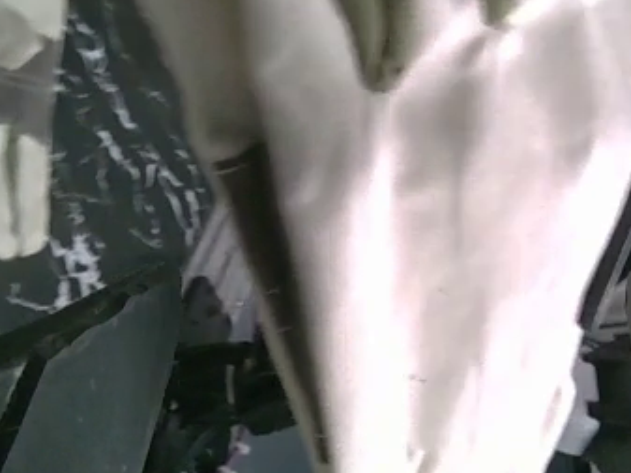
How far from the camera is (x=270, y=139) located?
0.108 meters

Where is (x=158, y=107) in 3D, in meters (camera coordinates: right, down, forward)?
(-0.135, -0.113, 0.654)

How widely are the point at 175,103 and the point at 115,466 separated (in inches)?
23.09

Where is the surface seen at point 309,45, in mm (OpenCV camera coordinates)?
(-1, -27, 104)

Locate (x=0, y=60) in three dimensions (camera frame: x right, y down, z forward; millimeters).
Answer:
(-170, -97, 416)

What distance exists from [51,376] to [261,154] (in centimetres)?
4.1

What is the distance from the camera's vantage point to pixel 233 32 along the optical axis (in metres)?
0.102

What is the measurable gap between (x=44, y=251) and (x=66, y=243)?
0.022 meters

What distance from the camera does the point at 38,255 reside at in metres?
0.502

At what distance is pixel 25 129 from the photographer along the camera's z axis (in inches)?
19.31

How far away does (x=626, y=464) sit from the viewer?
53.1cm

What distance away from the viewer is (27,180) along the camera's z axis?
48.6 cm

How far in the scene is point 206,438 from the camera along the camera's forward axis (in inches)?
24.27

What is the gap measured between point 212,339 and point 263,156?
1.912 feet

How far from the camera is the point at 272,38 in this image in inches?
3.97

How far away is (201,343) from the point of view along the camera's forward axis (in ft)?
2.154

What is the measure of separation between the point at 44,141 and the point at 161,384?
0.404 meters
